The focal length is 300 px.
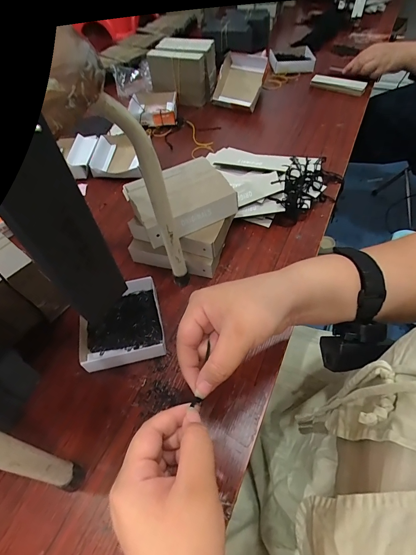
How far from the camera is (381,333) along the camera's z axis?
0.282 m

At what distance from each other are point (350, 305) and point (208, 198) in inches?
8.55

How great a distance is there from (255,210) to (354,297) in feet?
0.822

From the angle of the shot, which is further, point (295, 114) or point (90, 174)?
point (295, 114)

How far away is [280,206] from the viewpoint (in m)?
0.473

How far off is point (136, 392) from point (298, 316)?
0.685 feet

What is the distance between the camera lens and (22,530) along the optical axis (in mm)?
284

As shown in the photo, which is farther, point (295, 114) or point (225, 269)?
point (295, 114)

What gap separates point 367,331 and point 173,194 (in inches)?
10.97

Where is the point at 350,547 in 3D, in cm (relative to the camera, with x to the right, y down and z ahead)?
(8.0, 15.2, 17.1)

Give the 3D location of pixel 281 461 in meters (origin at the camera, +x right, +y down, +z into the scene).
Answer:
(0.095, 0.237, 0.391)

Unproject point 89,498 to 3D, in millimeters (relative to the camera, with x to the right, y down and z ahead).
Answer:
(-115, 214, 294)

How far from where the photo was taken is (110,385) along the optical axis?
0.357 metres

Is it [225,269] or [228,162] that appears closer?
[225,269]

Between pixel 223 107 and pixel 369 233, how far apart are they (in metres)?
0.974

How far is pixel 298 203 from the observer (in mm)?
498

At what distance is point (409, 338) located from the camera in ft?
0.725

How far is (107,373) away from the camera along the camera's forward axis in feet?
1.200

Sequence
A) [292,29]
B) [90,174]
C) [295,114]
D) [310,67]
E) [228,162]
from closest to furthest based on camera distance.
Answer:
[228,162], [90,174], [295,114], [310,67], [292,29]

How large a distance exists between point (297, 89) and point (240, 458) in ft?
2.767

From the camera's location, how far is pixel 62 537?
0.914ft

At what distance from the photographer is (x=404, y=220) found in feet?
4.291

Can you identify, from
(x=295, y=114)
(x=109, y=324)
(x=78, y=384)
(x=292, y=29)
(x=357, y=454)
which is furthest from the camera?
(x=292, y=29)
